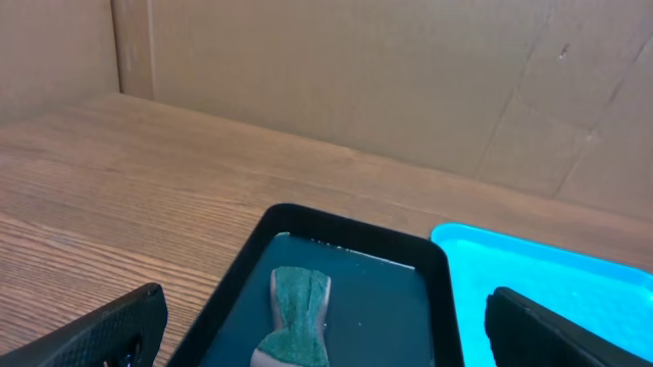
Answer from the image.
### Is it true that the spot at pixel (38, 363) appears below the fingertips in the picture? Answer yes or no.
yes

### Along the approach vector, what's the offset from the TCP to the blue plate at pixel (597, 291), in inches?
approximately 8.6 inches

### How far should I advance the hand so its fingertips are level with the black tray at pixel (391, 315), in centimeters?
approximately 14.5 centimeters

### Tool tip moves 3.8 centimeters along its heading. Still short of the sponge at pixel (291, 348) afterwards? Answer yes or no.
yes

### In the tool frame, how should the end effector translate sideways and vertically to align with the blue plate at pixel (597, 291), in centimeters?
31.4 centimeters right, 20.7 centimeters down

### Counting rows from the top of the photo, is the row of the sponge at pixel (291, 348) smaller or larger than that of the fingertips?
larger

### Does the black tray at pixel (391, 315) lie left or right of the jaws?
right

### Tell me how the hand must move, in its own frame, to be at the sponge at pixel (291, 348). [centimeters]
2.5 centimeters left, 13.0 centimeters down, 8.5 centimeters forward

